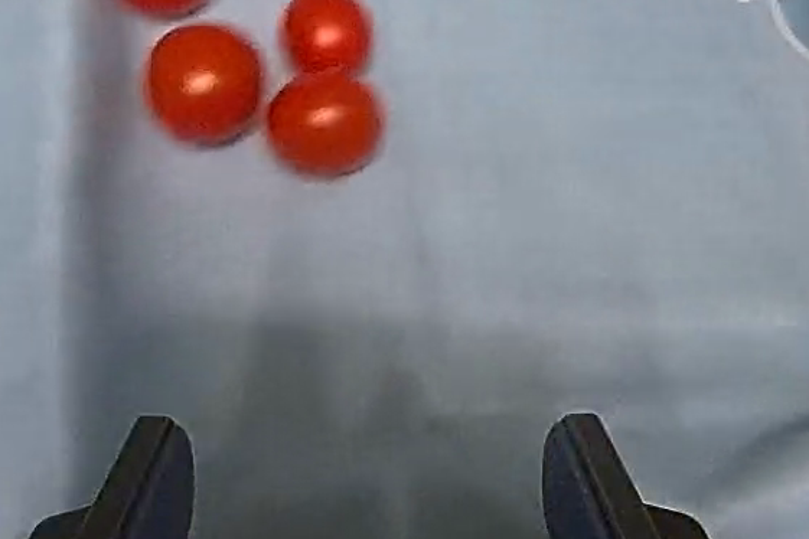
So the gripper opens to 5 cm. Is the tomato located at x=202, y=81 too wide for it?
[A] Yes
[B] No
[B]
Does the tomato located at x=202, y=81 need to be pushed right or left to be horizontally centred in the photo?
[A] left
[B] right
[B]
